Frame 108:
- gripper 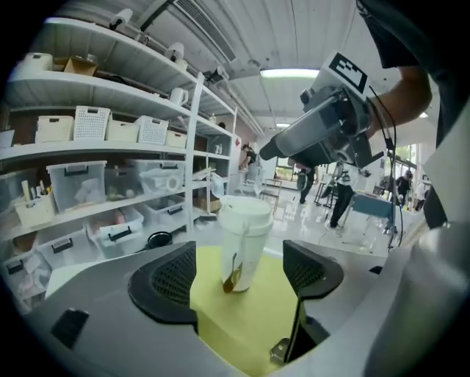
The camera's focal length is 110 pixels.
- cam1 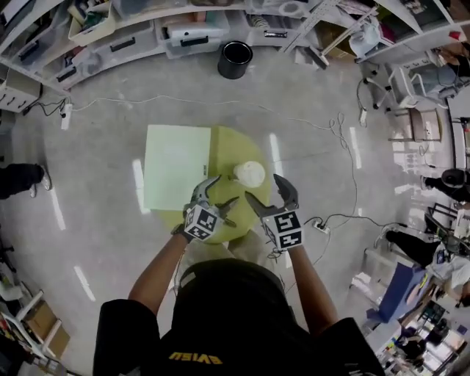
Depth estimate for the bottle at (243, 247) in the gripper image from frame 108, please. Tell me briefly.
I'd estimate 15.0 cm.
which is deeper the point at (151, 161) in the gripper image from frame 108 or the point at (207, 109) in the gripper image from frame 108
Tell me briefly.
The point at (207, 109) in the gripper image from frame 108 sits farther back.
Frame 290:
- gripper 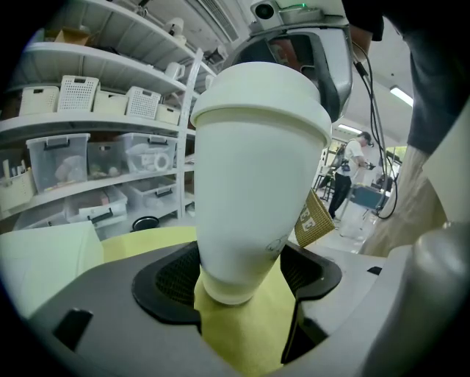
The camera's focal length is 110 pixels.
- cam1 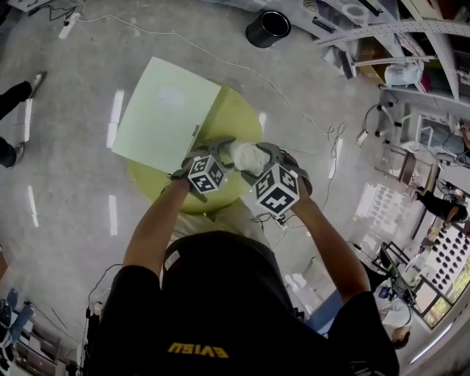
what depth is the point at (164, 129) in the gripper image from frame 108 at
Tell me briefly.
81.3 cm.
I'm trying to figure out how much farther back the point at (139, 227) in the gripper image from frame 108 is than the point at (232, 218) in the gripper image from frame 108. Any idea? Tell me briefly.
52.2 cm behind.
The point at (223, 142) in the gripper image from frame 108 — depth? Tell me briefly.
208.6 cm, roughly.
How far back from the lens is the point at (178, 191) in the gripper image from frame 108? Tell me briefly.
It's 110.7 cm away.
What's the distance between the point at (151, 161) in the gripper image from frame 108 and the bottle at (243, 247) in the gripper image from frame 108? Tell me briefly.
Around 90.8 cm.
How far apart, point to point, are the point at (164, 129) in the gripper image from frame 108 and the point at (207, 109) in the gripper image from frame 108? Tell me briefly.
I'd say 131.5 cm.
